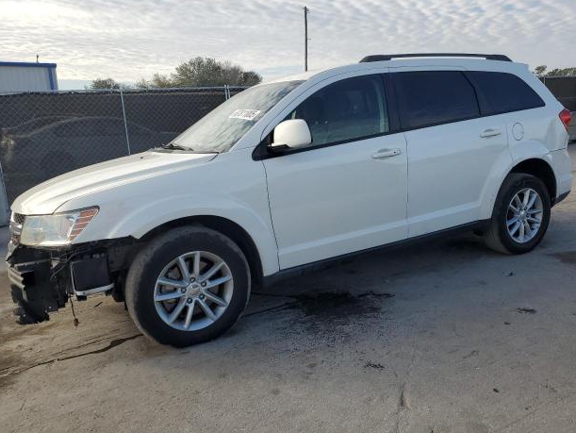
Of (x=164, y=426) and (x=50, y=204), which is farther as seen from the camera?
(x=50, y=204)

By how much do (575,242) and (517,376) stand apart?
3183 millimetres

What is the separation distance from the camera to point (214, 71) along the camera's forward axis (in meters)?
36.7

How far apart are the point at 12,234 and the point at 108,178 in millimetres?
867

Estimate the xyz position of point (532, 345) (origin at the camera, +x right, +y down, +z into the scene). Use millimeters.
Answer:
(1587, 840, 3343)

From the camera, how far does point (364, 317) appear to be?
3.96 metres

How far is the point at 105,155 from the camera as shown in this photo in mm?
10688

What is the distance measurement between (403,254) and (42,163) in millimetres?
7505

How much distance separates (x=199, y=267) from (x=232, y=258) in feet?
0.78

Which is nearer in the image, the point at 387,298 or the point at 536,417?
the point at 536,417

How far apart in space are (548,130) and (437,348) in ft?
9.80

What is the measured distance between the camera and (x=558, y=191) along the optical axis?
5.38 meters

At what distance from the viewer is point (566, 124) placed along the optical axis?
5.33 m

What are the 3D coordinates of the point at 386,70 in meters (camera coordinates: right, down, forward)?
(0.84, -1.26, 4.43)

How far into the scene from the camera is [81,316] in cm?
436

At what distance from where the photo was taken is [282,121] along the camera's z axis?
387 cm

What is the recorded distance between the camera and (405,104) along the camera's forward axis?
4.42 metres

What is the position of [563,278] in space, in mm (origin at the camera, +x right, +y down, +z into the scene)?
(2417, 546, 4513)

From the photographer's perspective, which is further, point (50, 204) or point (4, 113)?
point (4, 113)

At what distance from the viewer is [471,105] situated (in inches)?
189

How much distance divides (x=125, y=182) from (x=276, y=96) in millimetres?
1399

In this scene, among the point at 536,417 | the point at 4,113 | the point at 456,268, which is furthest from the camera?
the point at 4,113

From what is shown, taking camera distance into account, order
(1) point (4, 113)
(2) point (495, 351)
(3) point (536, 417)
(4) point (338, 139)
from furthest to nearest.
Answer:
(1) point (4, 113)
(4) point (338, 139)
(2) point (495, 351)
(3) point (536, 417)
